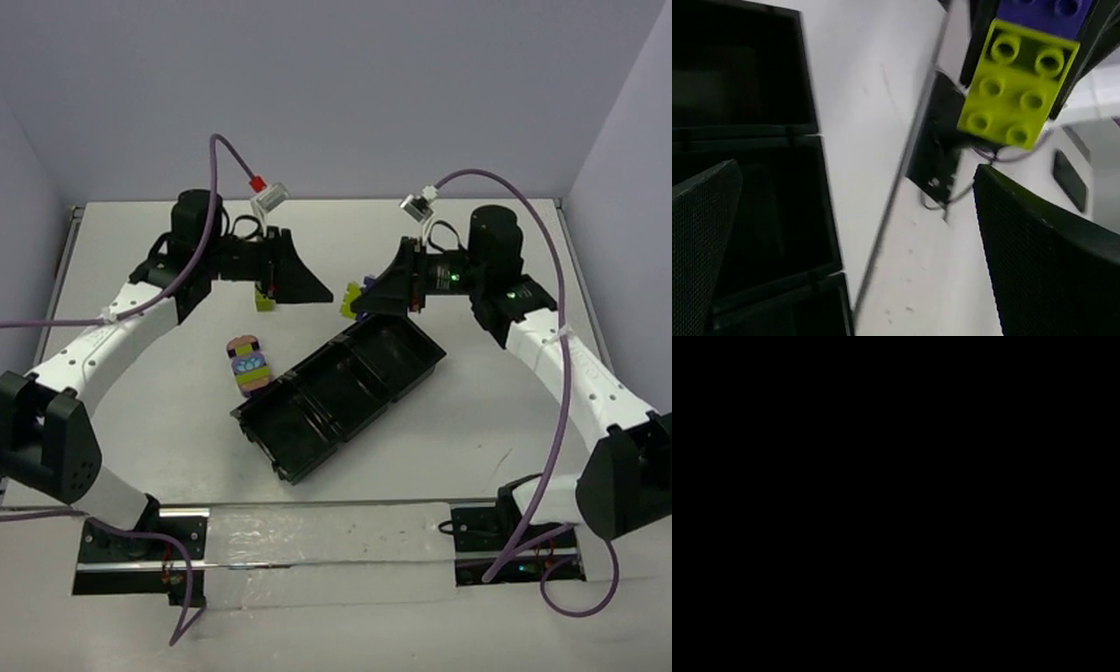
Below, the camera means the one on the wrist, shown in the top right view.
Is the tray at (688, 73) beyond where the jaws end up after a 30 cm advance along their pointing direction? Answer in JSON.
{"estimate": false}

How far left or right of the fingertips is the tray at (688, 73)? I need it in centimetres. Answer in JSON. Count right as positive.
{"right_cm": -16.6}

